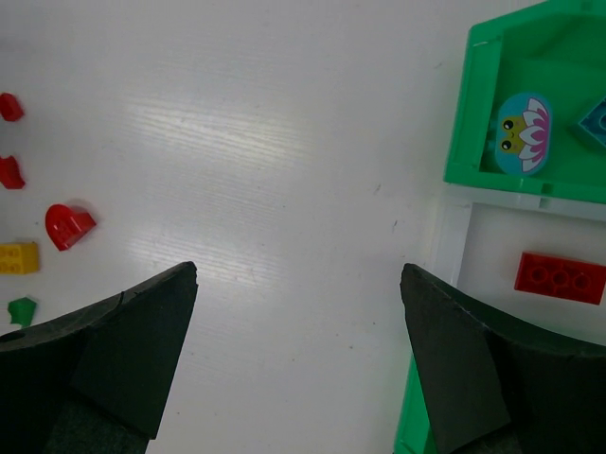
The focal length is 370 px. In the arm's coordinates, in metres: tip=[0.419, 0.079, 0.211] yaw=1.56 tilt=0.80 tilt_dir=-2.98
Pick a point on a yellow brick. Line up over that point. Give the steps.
Yellow brick: at (17, 255)
Where the gripper would land: (343, 227)
Error right in the image ≈ -0.334 m
Error up in the image ≈ -0.035 m
Image right, in the arm's axes = (cos(yaw), sin(yaw)) = (cos(1.56), sin(1.56)) = (0.011, 1.000)
Image up, in the arm's axes = (-sin(yaw), cos(yaw)) = (-1.000, 0.011)
Move = error right · image right + error up · image up = -0.334 · (0.011, 1.000) + (-0.035) · (-1.000, 0.011) = (0.031, -0.334) m
New position = tip + move = (0.419, 0.079) + (0.031, -0.334) = (0.450, -0.255) m
Distance to move = √(0.031² + (-0.334)²) = 0.335 m
Lined up before the move (within 0.02 m)? 0.335 ≥ 0.02, so no
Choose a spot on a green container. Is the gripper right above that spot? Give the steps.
Green container: at (543, 49)
Where the gripper would land: (343, 227)
Error right in the image ≈ 0.153 m
Error up in the image ≈ 0.140 m
Image right, in the arm's axes = (cos(yaw), sin(yaw)) = (cos(1.56), sin(1.56)) = (0.011, 1.000)
Image up, in the arm's axes = (-sin(yaw), cos(yaw)) = (-1.000, 0.011)
Move = error right · image right + error up · image up = 0.153 · (0.011, 1.000) + 0.140 · (-1.000, 0.011) = (-0.138, 0.155) m
New position = tip + move = (0.419, 0.079) + (-0.138, 0.155) = (0.281, 0.234) m
Distance to move = √((-0.138)² + 0.155²) = 0.208 m
Lined up (within 0.02 m)? 0.208 ≥ 0.02, so no
